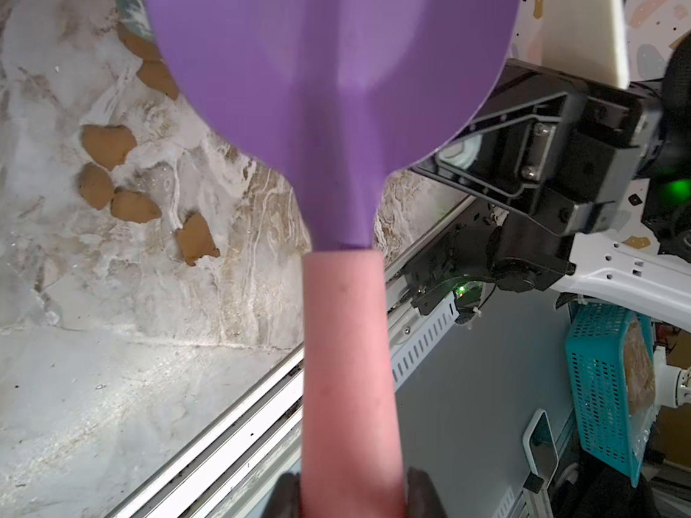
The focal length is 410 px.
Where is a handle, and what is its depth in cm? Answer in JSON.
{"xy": [352, 456], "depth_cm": 7.5}
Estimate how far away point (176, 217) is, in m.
0.32
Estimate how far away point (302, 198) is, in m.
0.09
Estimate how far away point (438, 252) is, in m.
0.52
